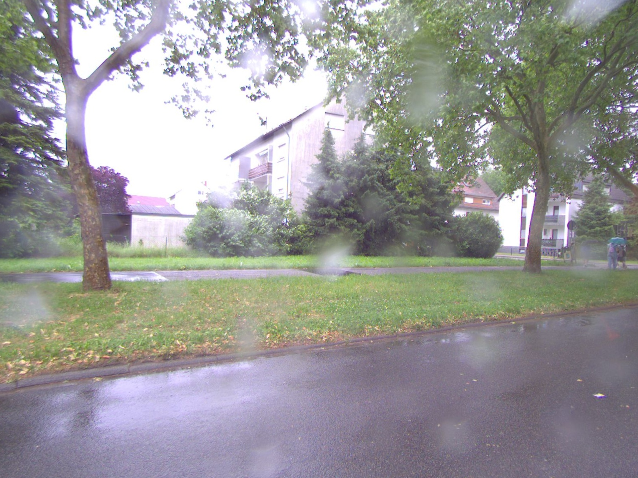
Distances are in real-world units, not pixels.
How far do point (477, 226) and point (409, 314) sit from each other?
99.0 feet

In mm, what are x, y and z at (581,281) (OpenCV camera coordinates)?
(8591, 1339, 13573)

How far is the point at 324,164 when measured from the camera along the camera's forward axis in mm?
30617

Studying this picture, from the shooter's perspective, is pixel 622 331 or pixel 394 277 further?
pixel 394 277

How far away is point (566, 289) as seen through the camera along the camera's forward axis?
37.6ft

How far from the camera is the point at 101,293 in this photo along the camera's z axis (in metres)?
7.63

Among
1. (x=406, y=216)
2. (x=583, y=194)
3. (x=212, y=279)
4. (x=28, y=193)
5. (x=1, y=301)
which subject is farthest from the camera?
(x=583, y=194)

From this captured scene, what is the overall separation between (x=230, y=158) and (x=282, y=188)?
58.3ft

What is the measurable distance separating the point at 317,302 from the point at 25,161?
1821 cm

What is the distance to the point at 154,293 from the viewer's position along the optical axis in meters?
7.80

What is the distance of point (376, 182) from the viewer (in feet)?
102

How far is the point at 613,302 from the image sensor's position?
35.9ft

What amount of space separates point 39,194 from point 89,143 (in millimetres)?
13231

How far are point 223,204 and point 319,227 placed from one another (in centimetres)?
699

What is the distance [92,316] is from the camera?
6.21 meters

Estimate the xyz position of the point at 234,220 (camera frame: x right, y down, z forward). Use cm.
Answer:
(-498, -106, 2412)

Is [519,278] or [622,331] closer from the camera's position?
[622,331]

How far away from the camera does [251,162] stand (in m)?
43.2

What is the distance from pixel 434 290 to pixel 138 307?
6.65 metres

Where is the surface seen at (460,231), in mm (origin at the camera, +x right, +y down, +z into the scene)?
(12014, -599, 35228)

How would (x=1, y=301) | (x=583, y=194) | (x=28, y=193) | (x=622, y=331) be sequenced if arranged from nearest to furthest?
1. (x=1, y=301)
2. (x=622, y=331)
3. (x=28, y=193)
4. (x=583, y=194)

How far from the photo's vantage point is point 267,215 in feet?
86.2

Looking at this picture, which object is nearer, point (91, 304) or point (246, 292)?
point (91, 304)
